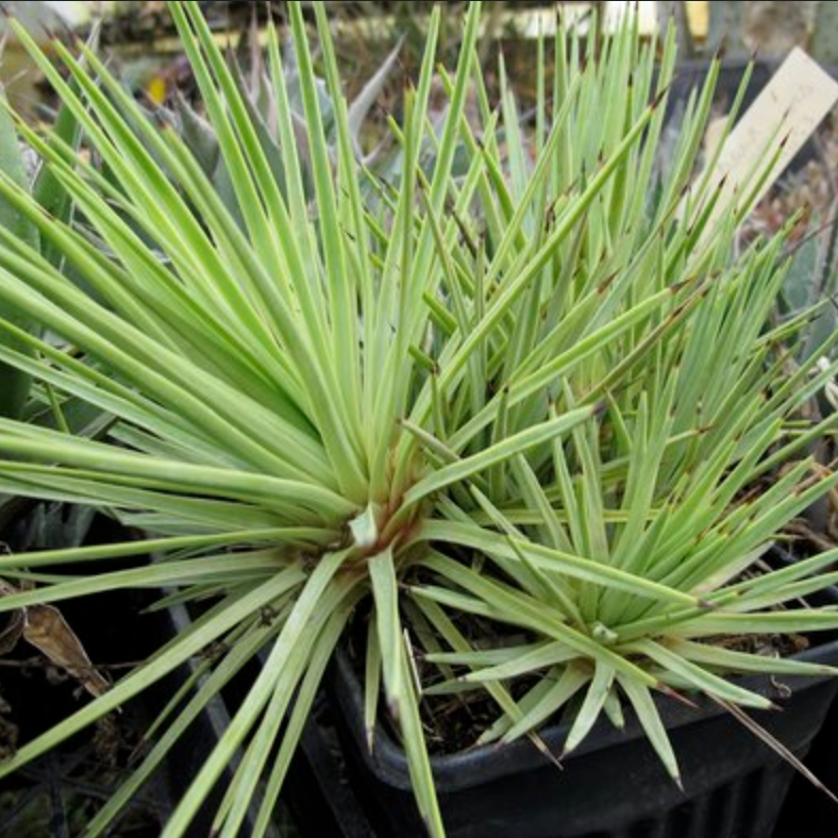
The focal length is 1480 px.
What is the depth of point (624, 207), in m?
0.356
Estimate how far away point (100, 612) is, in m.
0.369
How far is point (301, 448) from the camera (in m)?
0.310
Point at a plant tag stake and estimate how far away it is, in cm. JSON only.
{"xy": [774, 129], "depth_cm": 42.3}
